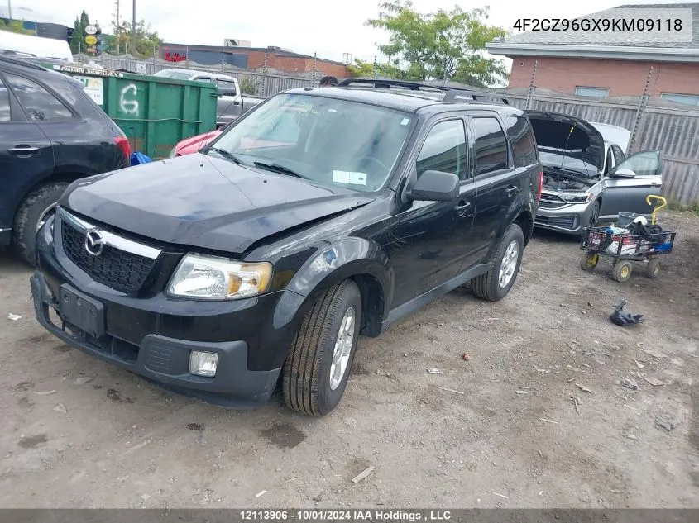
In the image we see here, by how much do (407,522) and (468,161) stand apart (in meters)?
2.92

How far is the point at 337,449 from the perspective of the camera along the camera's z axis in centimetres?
334

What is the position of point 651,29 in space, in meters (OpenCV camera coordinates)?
(9.67, -7.44, 19.08)

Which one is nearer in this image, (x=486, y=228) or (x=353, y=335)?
(x=353, y=335)

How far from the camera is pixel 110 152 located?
219 inches

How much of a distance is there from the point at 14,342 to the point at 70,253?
119 centimetres

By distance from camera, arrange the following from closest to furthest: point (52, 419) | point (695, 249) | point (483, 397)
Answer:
point (52, 419) → point (483, 397) → point (695, 249)

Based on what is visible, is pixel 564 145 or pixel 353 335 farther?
pixel 564 145

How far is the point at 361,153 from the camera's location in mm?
4023

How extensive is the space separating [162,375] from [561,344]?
3.66 meters

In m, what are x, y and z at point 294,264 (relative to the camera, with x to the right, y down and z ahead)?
(-0.28, 0.02, 3.04)

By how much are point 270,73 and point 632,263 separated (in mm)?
16435

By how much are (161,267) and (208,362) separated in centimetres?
52

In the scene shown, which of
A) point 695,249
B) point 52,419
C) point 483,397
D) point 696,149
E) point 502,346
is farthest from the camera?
point 696,149

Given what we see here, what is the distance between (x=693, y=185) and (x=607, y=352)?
10242 millimetres

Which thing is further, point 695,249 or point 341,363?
point 695,249

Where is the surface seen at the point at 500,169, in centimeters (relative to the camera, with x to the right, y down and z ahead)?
(137, -83, 541)

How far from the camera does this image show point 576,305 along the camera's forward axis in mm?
6449

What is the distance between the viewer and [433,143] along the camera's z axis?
14.2ft

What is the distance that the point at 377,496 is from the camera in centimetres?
300

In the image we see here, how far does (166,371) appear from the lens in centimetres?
291

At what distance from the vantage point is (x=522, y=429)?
3.80 metres

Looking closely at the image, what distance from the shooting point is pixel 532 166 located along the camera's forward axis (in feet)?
20.3
